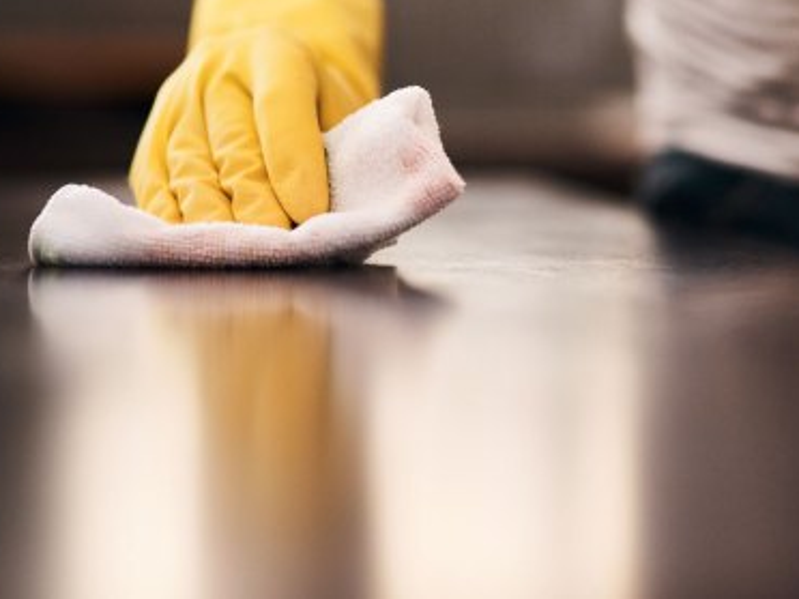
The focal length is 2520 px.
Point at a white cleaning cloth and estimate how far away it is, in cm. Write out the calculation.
Location: (359, 217)
Edges: (33, 260), (449, 166)
Size in pixels = √((449 - 33)² + (260 - 166)²) = 426 px
Real size ≈ 22.0 cm
Distance = focal length · real size / size in pixels = 2520 · 22.0 / 426 = 130.1 cm
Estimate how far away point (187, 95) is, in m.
1.459
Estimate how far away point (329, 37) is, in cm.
162.6
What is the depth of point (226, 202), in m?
1.388
